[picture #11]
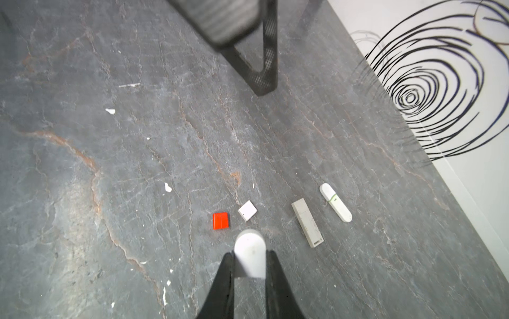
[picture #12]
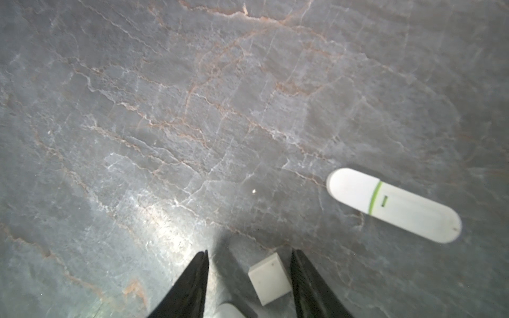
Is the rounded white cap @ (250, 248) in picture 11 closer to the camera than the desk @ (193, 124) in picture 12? yep
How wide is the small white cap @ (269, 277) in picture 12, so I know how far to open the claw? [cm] about 2.0 cm
